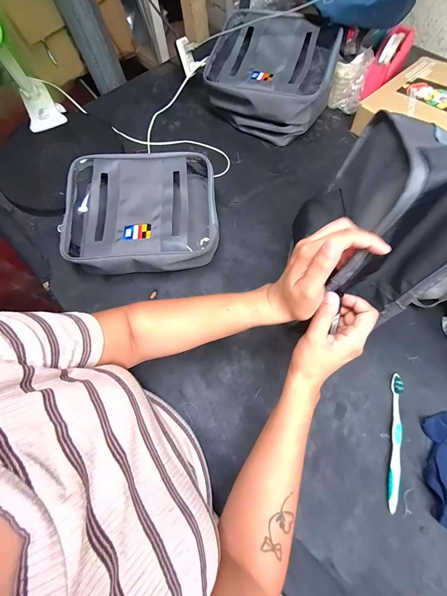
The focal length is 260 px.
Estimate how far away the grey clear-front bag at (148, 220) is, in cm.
51.6
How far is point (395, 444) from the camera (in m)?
0.39
